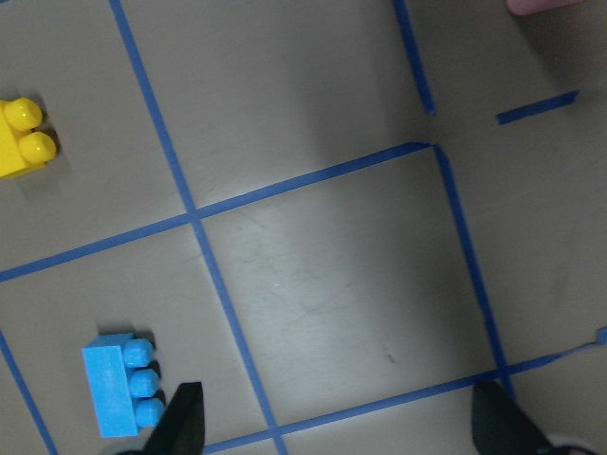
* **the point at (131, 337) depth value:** 0.443 metres
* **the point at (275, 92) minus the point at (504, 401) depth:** 0.275 metres
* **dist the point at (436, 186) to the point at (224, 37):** 0.237 metres
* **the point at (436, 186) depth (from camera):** 0.410 metres
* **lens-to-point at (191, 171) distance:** 0.418 metres
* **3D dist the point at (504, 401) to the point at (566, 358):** 0.373 metres
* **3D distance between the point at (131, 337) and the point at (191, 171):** 0.180 metres
